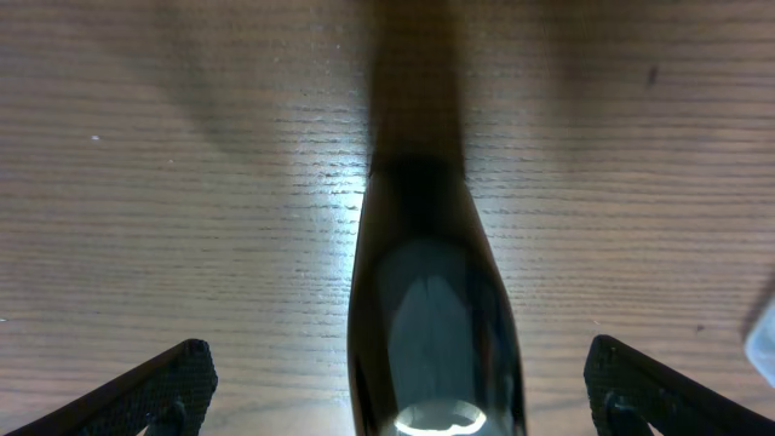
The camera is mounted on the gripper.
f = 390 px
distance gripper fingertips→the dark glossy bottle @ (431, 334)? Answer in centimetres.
Approximately 3.3 centimetres.
